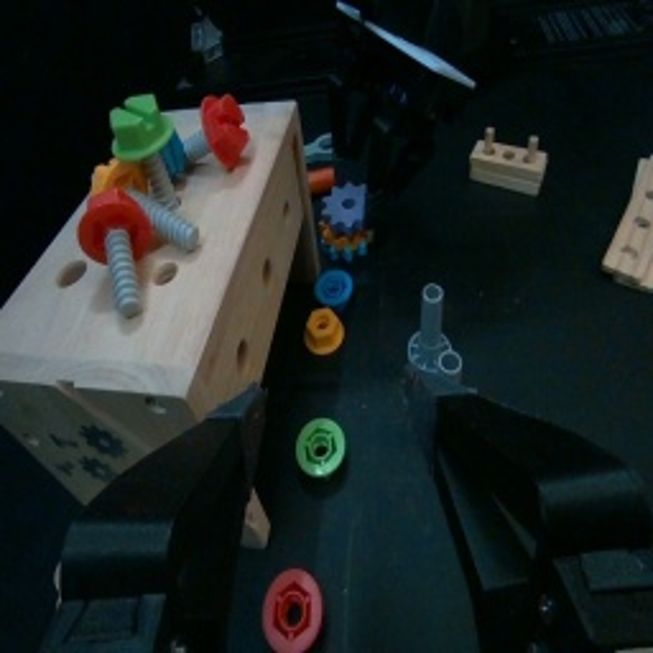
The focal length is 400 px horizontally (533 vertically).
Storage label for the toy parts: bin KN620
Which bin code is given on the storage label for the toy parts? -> The bin code given is KN620.
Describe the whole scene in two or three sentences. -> A wooden toy workbench stands on a dark surface, with chunky red, green and orange toy bolts lying on top of it. Colourful toy nuts and gears are scattered beside it, along with a grey plastic piece and some small wooden parts. The two black jaws of a gripper reach in from the bottom of the view.
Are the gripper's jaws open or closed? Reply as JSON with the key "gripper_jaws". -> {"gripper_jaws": "open"}
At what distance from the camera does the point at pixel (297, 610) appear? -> From where the picture was taken, the point at pixel (297, 610) is about 8.4 inches away.
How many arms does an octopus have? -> An octopus has eight arms.
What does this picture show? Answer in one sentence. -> It shows a black gripper over a dark surface with a wooden toy workbench and colourful plastic bolts, nuts and gears.
